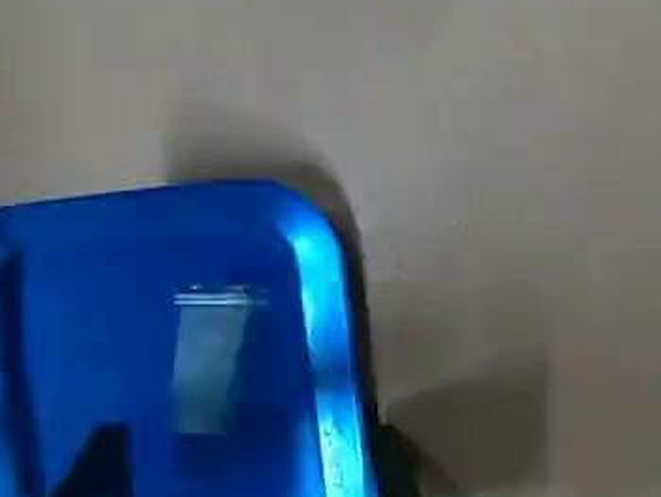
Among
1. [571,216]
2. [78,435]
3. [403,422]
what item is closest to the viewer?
[571,216]

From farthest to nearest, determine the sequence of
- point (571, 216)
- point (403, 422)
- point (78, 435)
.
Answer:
point (78, 435) > point (403, 422) > point (571, 216)

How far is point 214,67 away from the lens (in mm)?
167

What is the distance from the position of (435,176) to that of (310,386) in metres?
0.052

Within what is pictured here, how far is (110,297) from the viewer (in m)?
0.172

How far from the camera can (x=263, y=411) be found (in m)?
0.164

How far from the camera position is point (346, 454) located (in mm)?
157

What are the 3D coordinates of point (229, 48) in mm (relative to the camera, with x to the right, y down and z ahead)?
(-23, -46, 164)

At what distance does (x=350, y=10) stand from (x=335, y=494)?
10.2 cm

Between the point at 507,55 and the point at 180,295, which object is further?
the point at 180,295

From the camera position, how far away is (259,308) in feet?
0.523

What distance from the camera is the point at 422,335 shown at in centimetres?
15.2

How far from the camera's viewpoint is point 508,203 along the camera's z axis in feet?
0.457

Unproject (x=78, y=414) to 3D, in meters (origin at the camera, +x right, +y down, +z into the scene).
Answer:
(-0.063, 0.041, 0.182)

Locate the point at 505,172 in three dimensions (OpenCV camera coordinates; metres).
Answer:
(0.033, -0.014, 0.139)

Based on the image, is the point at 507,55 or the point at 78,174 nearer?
the point at 507,55

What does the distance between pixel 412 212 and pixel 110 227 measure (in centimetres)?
7.0

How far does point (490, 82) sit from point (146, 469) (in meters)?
0.119

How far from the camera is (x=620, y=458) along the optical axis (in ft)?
0.451

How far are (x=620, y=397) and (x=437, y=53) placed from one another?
0.072 m

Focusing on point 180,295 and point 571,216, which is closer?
point 571,216

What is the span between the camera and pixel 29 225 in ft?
0.573

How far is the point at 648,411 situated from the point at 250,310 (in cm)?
7.9
